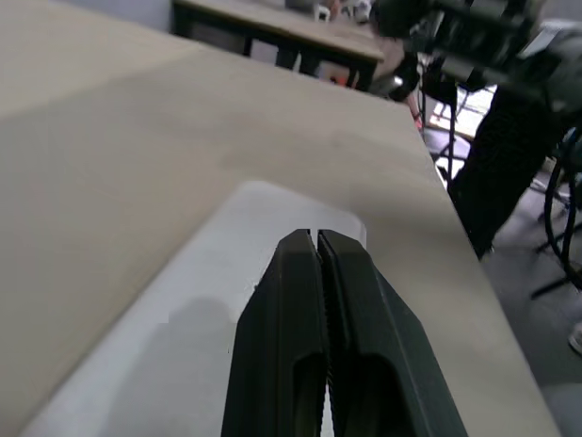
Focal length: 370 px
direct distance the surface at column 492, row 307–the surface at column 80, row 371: 25.0 cm
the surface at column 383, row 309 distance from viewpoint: 6.6 cm
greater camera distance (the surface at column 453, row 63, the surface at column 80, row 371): the surface at column 453, row 63
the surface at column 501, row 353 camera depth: 22.2 cm
